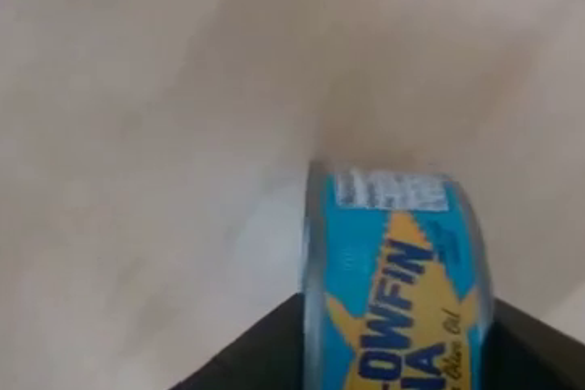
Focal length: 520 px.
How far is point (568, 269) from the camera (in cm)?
16.8
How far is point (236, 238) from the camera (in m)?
0.158
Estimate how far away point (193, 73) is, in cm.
13.4
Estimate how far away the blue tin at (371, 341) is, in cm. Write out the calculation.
Real size ≈ 3.0 cm
Endpoints: (304, 339), (484, 347)
Apparent size = √((484 - 304)² + (347 - 339)²) = 180 px
Depth = focal length × real size / apparent size = 520 × 3.0 / 180 = 8.7 cm
